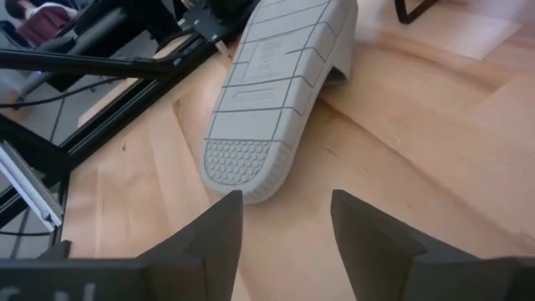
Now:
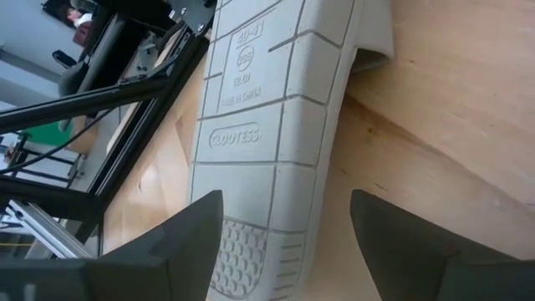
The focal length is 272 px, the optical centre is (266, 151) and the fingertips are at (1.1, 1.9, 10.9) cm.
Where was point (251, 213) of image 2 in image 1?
[259, 135]
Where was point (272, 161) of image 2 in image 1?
[280, 107]
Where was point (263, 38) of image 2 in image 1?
[282, 46]
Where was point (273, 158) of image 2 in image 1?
[281, 106]
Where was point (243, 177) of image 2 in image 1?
[256, 117]
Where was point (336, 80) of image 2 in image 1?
[320, 77]
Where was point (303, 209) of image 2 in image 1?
[292, 135]
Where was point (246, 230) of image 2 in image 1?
[255, 144]
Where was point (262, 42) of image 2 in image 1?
[280, 48]
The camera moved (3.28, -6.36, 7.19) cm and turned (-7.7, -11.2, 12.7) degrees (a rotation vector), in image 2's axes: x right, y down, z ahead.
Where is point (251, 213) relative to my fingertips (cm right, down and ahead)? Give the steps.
Same point in image 1: (259, 135)
Lens distortion: small
Without the rotation = (259, 135) rotated by (7.7, 11.2, -12.7) degrees = (305, 94)
Shift in y = 94 - 213 = -119 px
Pixels from centre = 94 - 151 = -57 px
Depth = (focal length * move down - pixels from centre * move ahead) / shift = (272 * (-6.36) - (-57) * 7.19) / (-119) = (-1729.92 - (-409.83)) / (-119) = -1320.09 / (-119) = 11.1 cm
Right of the camera = (x - centre x) * depth / focal length = (251 - 266) * 11.1 / 272 = -0.6 cm
Down from the camera = (y - centre y) * depth / focal length = (213 - 151) * 11.1 / 272 = 2.5 cm
Offset = (right, down, depth) - fingertips = (-0.6, 2.5, 11.1) - (1.1, 1.9, 10.9) = (-1.7, 0.6, 0.2) cm
Between the fingers? yes
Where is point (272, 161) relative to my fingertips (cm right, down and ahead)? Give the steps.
Same point in image 1: (280, 107)
Lens distortion: small
Without the rotation = (280, 107) rotated by (7.7, 11.2, -12.7) degrees = (321, 59)
Shift in y = 59 - 161 = -102 px
Pixels from centre = 59 - 151 = -92 px
Depth = (focal length * move down - pixels from centre * move ahead) / shift = (272 * (-6.36) - (-92) * 7.19) / (-102) = (-1729.92 - (-661.48)) / (-102) = -1068.44 / (-102) = 10.5 cm
Right of the camera = (x - centre x) * depth / focal length = (272 - 266) * 10.5 / 272 = 0.2 cm
Down from the camera = (y - centre y) * depth / focal length = (161 - 151) * 10.5 / 272 = 0.4 cm
Offset = (right, down, depth) - fingertips = (0.2, 0.4, 10.5) - (1.1, 1.9, 10.9) = (-0.9, -1.5, -0.4) cm
Between the fingers? maybe
